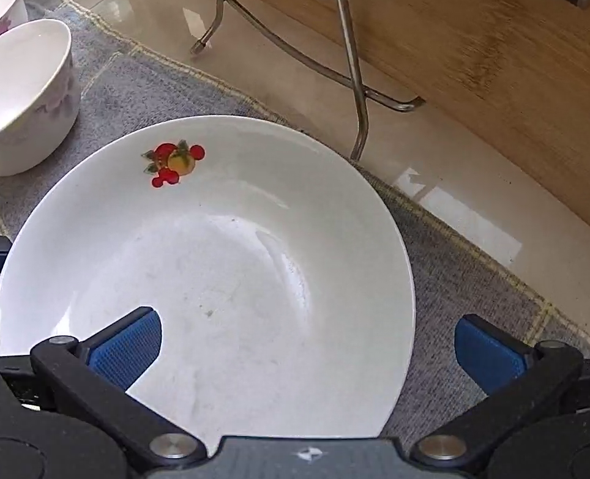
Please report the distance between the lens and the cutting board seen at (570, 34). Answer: around 114 mm
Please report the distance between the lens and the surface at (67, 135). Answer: around 262 mm
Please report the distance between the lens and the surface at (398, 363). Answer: around 145 mm
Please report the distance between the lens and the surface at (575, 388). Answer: around 77 mm
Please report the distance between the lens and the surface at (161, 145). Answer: around 210 mm
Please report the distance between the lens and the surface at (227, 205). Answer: around 211 mm
